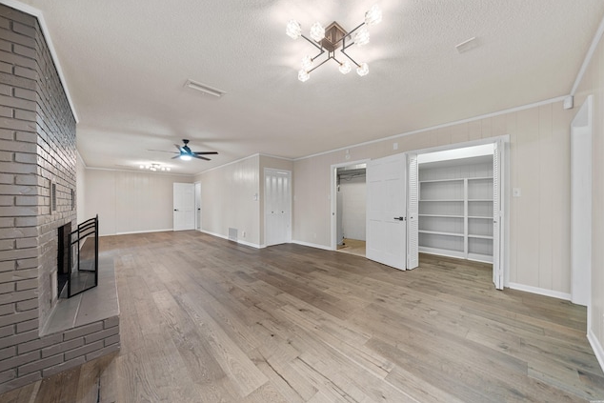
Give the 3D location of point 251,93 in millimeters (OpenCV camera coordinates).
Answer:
(-616, -1300, 2662)

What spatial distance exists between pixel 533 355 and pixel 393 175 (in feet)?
9.73

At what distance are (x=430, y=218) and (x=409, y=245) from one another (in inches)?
69.6

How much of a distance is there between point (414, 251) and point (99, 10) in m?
4.83

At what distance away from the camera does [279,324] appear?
7.26 feet

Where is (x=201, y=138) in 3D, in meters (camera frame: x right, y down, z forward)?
(-2.05, -1.28, 4.50)

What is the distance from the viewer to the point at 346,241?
23.1 feet

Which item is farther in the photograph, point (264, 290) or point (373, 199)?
point (373, 199)

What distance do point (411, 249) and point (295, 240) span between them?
3.39 meters

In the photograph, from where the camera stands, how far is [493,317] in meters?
2.34

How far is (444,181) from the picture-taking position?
4990 mm

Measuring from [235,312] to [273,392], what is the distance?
3.84 ft

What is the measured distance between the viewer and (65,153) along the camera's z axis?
2.55m

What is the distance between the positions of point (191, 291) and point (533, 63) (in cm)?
458

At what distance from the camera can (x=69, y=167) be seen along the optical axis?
2.77 m

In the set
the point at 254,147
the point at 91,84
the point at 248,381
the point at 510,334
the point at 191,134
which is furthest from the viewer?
the point at 254,147

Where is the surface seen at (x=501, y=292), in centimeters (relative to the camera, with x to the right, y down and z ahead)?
(266, 122, 297)

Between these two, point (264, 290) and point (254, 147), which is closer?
point (264, 290)

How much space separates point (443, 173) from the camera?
504cm

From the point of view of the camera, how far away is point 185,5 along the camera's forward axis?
1.47m

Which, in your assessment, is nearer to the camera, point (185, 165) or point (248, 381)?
point (248, 381)

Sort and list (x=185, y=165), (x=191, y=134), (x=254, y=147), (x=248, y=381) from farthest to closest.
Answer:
1. (x=185, y=165)
2. (x=254, y=147)
3. (x=191, y=134)
4. (x=248, y=381)

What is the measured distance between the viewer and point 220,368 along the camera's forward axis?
1.64 m
